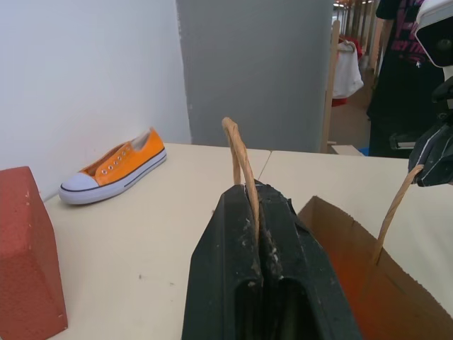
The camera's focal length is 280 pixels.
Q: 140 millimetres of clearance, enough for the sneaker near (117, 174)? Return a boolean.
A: True
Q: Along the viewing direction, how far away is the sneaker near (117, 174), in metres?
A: It's roughly 0.527 metres from the lens.
